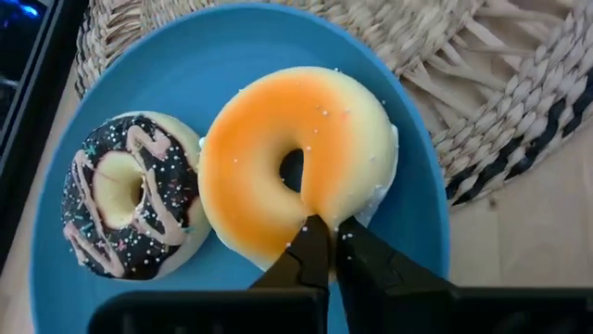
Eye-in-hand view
deeper object, the spot at pixel (124, 215) vs the spot at pixel (382, 266) = The spot at pixel (124, 215).
more distant of the spot at pixel (559, 240) / the spot at pixel (462, 16) = The spot at pixel (462, 16).
depth of the spot at pixel (53, 145) = 0.224 meters.
front-most of the spot at pixel (266, 92), the spot at pixel (427, 69) = The spot at pixel (266, 92).
real distance the spot at pixel (53, 145) to the spot at pixel (462, 16) = 0.281 meters.
